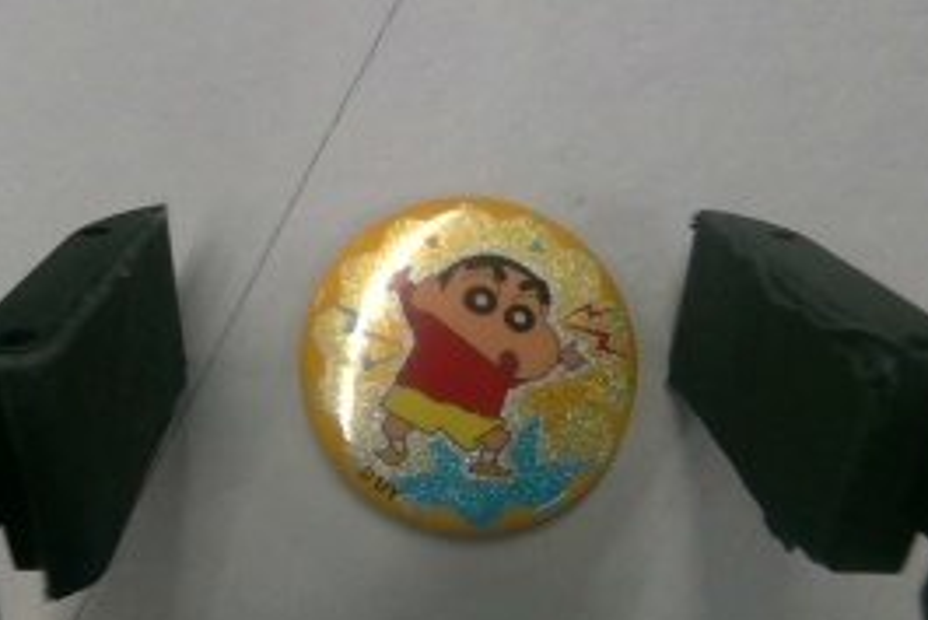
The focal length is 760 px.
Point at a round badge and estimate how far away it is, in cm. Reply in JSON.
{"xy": [467, 341], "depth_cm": 9.9}
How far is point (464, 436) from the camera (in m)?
0.10
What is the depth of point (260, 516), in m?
0.10
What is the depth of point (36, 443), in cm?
6.5
